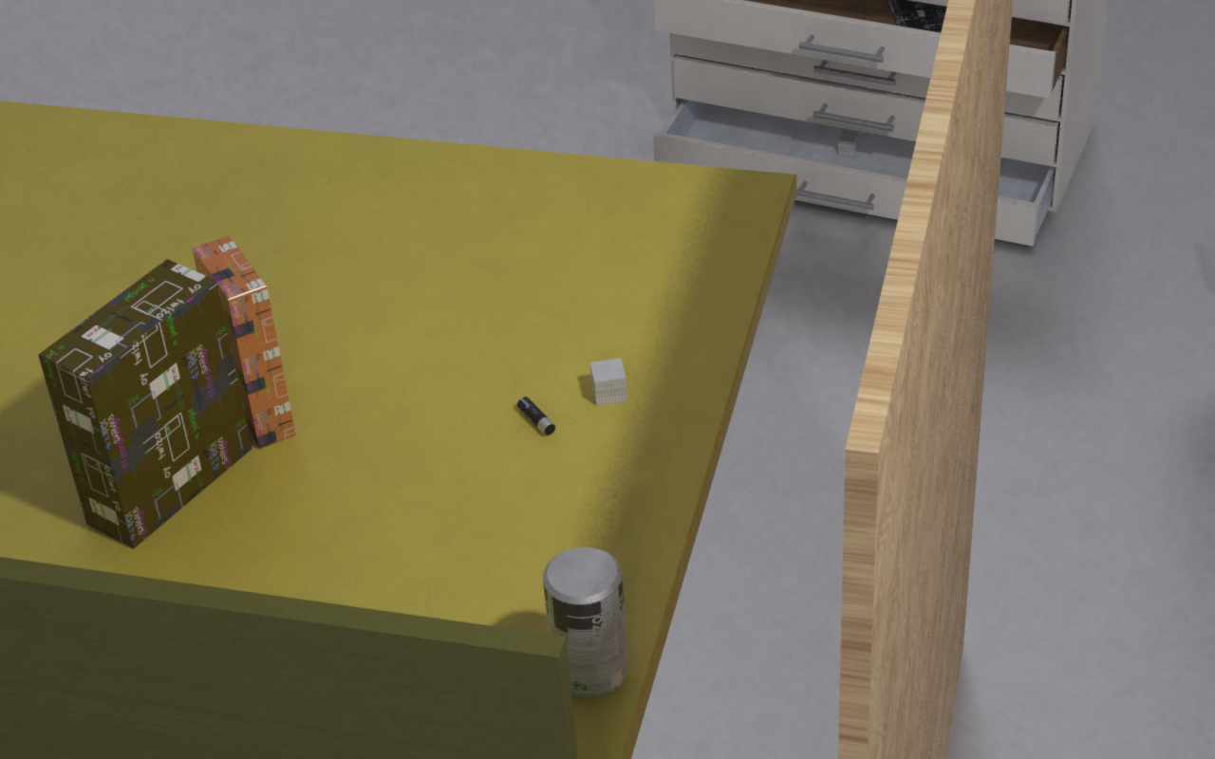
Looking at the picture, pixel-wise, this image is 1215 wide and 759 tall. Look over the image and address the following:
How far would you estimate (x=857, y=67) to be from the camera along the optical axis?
3.563 meters

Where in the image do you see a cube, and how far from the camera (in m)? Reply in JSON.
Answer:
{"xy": [608, 381], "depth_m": 2.144}

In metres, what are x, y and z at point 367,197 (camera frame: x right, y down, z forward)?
(-0.268, -0.203, 2.453)

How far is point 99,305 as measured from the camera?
2.329 m

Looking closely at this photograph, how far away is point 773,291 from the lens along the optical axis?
3480 millimetres

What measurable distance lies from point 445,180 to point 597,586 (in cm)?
79.5

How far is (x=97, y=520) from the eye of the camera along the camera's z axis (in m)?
2.052

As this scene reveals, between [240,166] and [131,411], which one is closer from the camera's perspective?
[131,411]

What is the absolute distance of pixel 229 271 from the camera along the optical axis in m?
2.050

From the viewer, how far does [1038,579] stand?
9.747 feet

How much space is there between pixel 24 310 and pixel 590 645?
2.754 ft

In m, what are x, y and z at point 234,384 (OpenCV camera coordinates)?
(-0.353, 0.005, 2.081)

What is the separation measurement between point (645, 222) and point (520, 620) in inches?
23.62

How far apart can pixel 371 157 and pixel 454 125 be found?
139.1 cm

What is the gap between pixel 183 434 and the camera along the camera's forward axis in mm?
2043

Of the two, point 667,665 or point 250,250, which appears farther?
point 667,665

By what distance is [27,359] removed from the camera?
2.265 m

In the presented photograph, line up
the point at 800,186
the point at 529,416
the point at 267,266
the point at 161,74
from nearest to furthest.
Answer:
1. the point at 529,416
2. the point at 267,266
3. the point at 800,186
4. the point at 161,74
